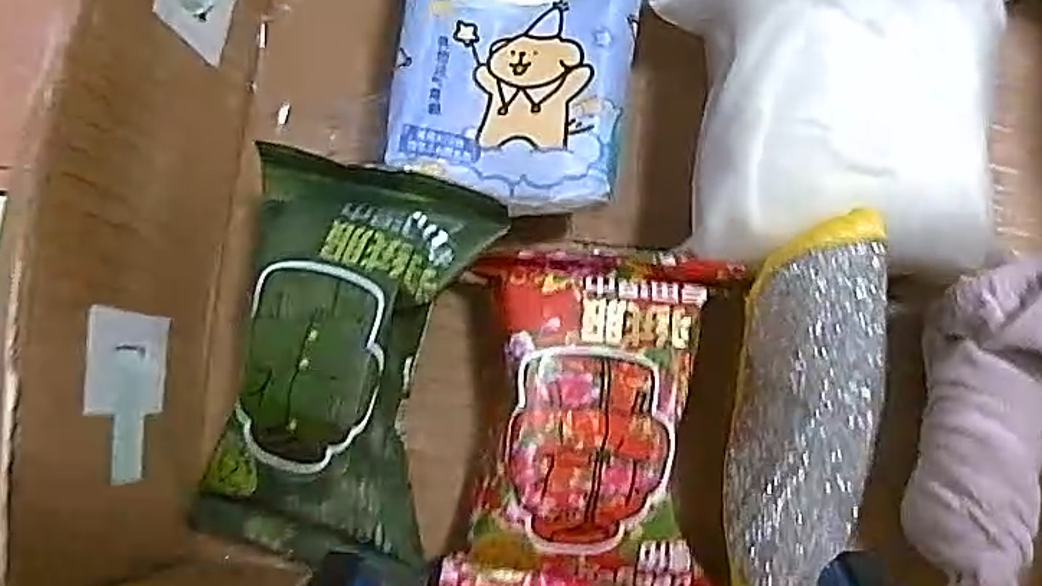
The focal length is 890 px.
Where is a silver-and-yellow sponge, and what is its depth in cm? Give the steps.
Location: (806, 422)
Edges: (729, 421), (877, 439)
Size in pixels = √((877 - 729)² + (439 - 421)²) = 149 px
Physical size ≈ 4.1 cm
Distance from the camera = focal length × physical size / size in pixels = 890 × 4.1 / 149 = 24.5 cm
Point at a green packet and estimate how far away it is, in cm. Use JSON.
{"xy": [331, 364], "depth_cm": 22.9}
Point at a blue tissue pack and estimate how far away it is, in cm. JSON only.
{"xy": [510, 64], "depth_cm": 25.9}
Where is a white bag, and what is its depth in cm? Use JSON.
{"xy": [849, 98], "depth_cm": 23.4}
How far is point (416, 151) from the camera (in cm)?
24.8
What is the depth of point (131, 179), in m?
0.219
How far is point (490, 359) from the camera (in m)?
0.277
